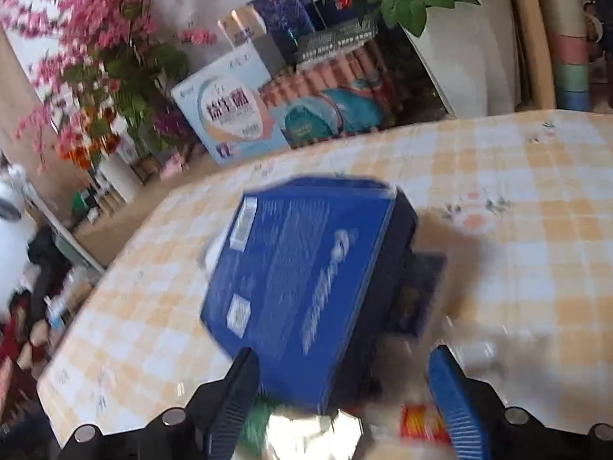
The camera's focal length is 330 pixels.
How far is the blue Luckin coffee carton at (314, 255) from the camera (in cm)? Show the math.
Physical span ≈ 14.1 cm
Edge pixels: (265, 393), (343, 177)
Apparent span = √((343 - 265)² + (393 - 177)²) = 230 px
Depth = focal length × physical span / apparent span = 330 × 14.1 / 230 = 20.2 cm
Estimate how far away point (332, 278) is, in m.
0.170
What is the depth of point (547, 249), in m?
0.212
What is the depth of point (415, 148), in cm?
37.6
